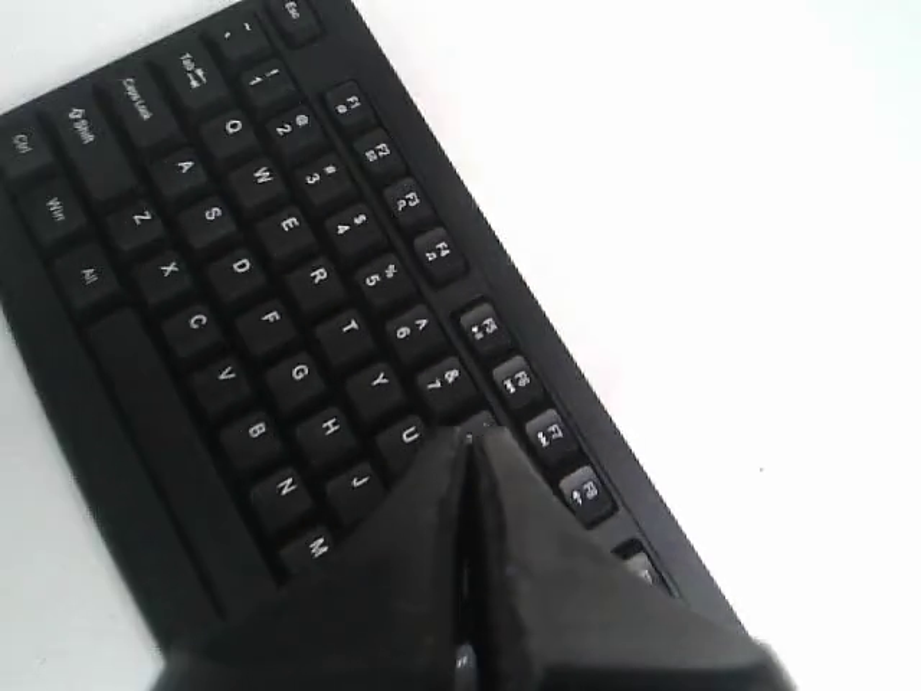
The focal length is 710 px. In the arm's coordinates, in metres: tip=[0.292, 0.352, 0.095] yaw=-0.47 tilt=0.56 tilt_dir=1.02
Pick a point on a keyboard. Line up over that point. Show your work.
Keyboard: at (261, 288)
Spot straight below the gripper: (439, 491)
Gap right in the picture ≈ -0.056 m
Gap up in the picture ≈ 0.060 m
Picture right, in the arm's axes = (cos(yaw), sin(yaw)) = (cos(-0.47), sin(-0.47)) = (0.892, -0.453)
Picture up, in the arm's axes = (-sin(yaw), cos(yaw)) = (0.453, 0.892)
Move = gap right × picture right + gap up × picture up = -0.056 × (0.892, -0.453) + 0.060 × (0.453, 0.892) = (-0.023, 0.079) m
Goal = tip + move = (0.292, 0.352) + (-0.023, 0.079) = (0.269, 0.431) m
Length of the move = √((-0.023)² + 0.079²) = 0.082 m
Already lined up (within 0.02 m)? 0.082 ≥ 0.02, so no
